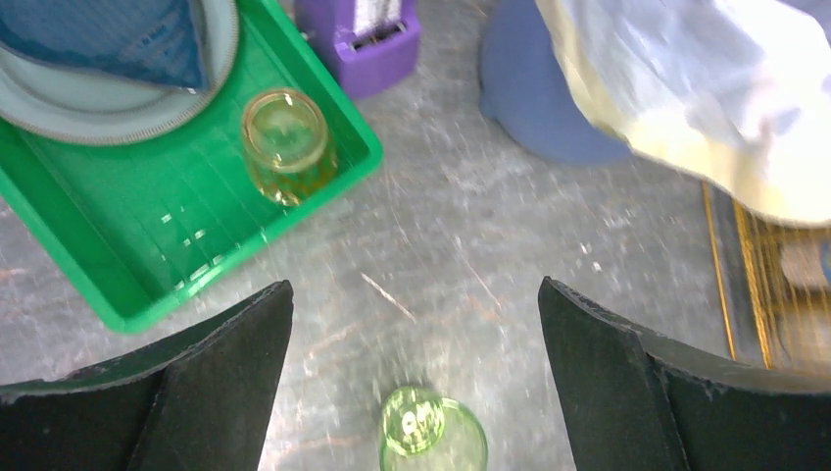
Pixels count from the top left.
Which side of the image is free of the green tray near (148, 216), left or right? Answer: Right.
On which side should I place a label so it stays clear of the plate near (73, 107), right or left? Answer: Right.
